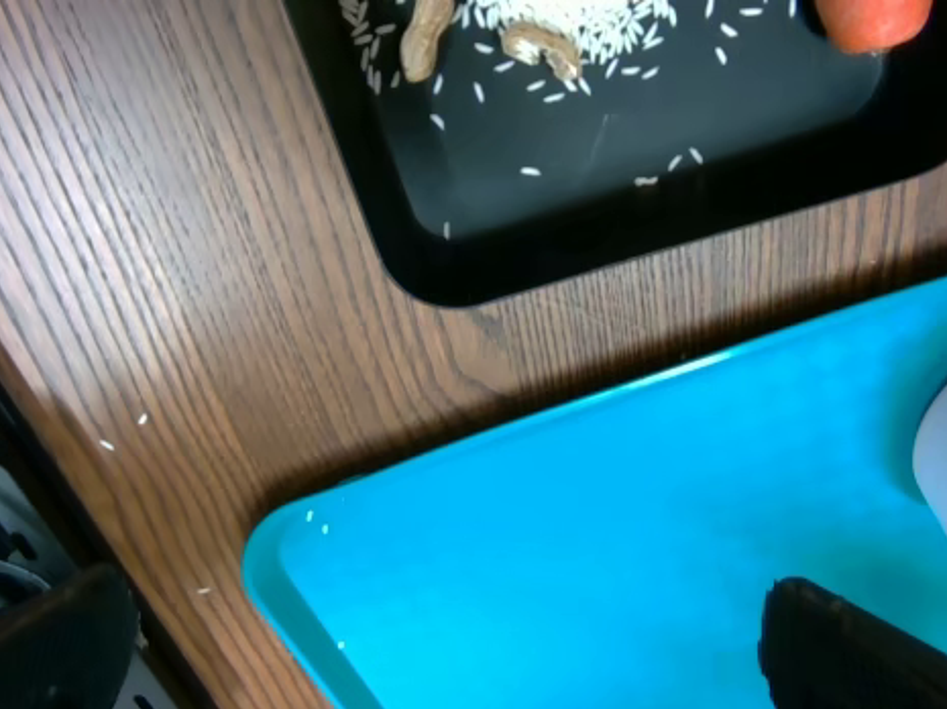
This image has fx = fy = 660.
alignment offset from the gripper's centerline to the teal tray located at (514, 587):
1 inch right, then 7 inches down.
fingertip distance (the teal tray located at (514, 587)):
10 inches.
